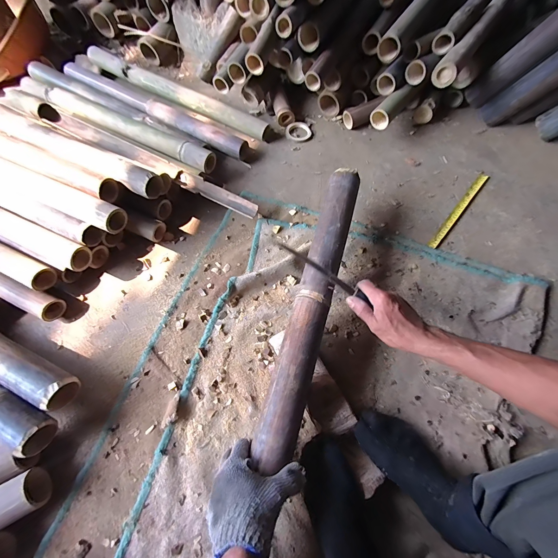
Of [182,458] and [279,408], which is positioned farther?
[182,458]

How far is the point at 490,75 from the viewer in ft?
2.538

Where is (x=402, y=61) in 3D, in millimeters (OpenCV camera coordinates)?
(323, -567, 734)

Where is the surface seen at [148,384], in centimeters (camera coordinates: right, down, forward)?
(-26.3, 21.3, 56.8)

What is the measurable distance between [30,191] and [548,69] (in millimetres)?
1245

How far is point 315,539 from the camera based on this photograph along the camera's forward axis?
1.539ft

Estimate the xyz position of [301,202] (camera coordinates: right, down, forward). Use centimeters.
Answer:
(5.9, -20.5, 75.6)

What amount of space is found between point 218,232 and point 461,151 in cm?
71.8

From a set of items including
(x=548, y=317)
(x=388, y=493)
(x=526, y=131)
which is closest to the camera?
(x=388, y=493)

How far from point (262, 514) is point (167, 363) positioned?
335 mm

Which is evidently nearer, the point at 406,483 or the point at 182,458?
the point at 406,483

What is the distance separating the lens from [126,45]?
1010 millimetres

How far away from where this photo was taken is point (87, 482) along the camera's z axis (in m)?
0.502

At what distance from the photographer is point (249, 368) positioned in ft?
1.903

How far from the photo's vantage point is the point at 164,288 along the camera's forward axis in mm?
656

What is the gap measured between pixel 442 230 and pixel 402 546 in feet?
2.112

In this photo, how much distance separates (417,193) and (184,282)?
0.647 meters

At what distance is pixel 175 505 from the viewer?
48.8cm

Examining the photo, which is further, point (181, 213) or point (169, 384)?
point (181, 213)

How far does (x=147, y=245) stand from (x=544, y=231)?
97.7cm

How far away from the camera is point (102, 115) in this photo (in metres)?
0.776

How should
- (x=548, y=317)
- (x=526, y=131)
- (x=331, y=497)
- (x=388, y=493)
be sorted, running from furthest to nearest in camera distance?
(x=526, y=131), (x=548, y=317), (x=388, y=493), (x=331, y=497)

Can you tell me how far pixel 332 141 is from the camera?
2.728 ft
